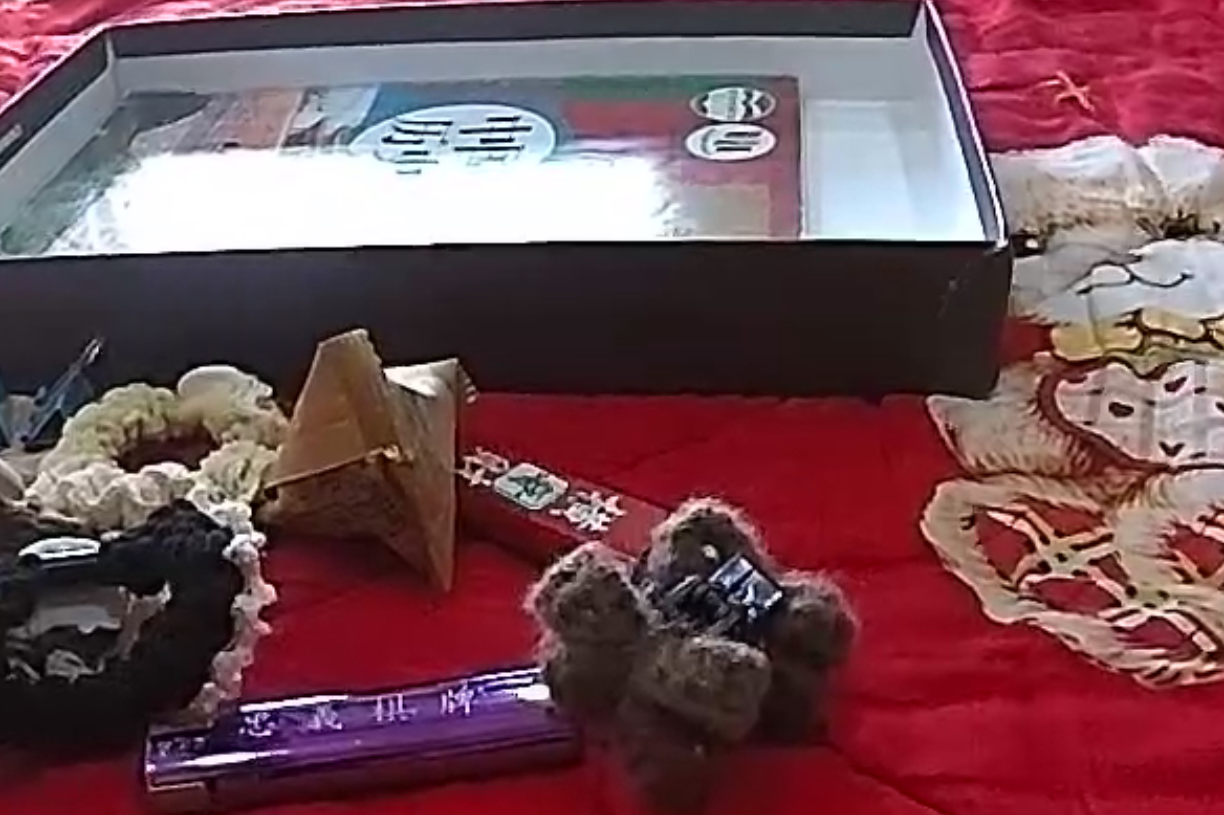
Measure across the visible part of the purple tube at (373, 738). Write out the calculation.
Physical size: about 7.8 cm
Edge pixels: (141, 770), (558, 714)
Apparent size = sqrt((558 - 141)^2 + (770 - 714)^2) = 421 px
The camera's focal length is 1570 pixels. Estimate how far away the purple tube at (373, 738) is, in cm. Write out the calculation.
Depth = focal length * physical size / apparent size = 1570 * 7.8 / 421 = 29.1 cm
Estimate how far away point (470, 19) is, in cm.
56.4
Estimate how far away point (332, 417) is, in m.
0.321
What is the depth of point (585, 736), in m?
0.285
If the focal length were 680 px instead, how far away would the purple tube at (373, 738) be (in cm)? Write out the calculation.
Depth = focal length * physical size / apparent size = 680 * 7.8 / 421 = 12.6 cm
